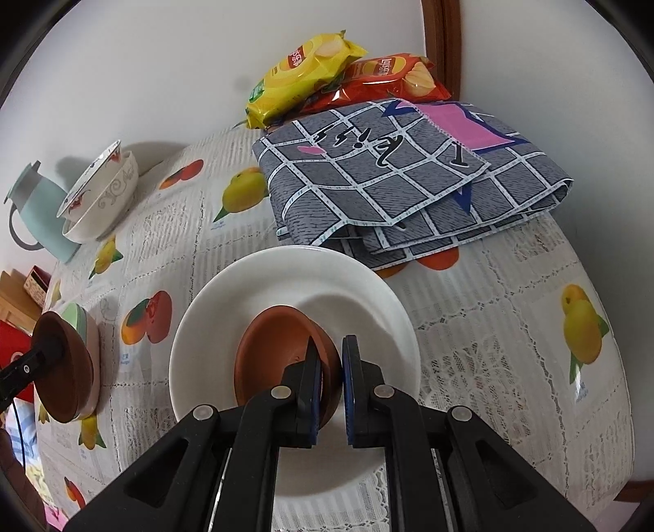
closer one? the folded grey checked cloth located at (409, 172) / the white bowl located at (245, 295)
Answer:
the white bowl
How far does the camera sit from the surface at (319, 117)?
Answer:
21.9 cm
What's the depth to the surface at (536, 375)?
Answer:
11.5 cm
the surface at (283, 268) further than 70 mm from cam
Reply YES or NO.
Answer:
YES
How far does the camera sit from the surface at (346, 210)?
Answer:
14.6 cm
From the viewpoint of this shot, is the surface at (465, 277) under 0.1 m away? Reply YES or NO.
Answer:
NO
